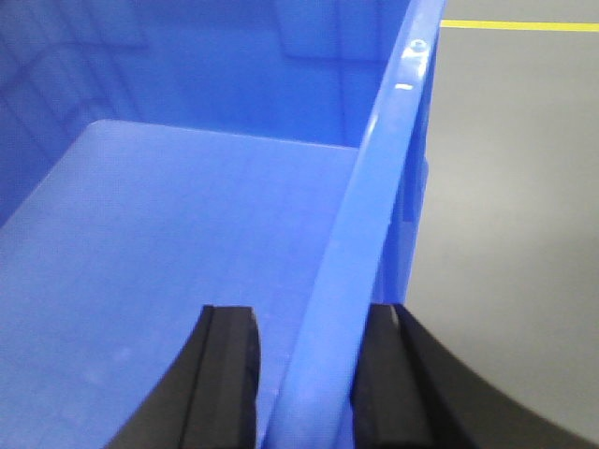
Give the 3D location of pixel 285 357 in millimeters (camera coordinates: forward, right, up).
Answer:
(327, -9, -106)

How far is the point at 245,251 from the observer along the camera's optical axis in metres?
0.318

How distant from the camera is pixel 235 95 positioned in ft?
1.130

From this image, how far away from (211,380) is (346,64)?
243 mm

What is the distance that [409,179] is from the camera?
195 mm

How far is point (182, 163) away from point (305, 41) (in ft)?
0.464

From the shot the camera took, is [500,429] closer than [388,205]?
Yes

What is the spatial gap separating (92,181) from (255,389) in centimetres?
32.9

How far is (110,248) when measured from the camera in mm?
336

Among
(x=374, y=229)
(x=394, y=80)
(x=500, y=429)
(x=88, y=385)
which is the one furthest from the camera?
(x=88, y=385)

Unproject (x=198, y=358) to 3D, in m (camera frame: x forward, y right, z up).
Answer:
(0.093, -0.020, -0.030)

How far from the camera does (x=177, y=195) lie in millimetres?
359

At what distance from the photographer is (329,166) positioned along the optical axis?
0.352m

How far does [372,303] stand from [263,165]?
0.255m

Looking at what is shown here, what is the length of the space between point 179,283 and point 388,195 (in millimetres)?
230

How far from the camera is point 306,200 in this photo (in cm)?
34.2

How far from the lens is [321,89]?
1.032ft

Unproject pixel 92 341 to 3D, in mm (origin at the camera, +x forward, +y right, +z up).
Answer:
(292, -130, -84)

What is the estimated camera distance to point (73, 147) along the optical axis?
40.5cm

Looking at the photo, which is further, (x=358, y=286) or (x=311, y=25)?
(x=311, y=25)

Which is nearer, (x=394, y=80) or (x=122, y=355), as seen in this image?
(x=394, y=80)

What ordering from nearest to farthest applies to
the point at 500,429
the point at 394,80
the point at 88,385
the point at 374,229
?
the point at 500,429 → the point at 374,229 → the point at 394,80 → the point at 88,385
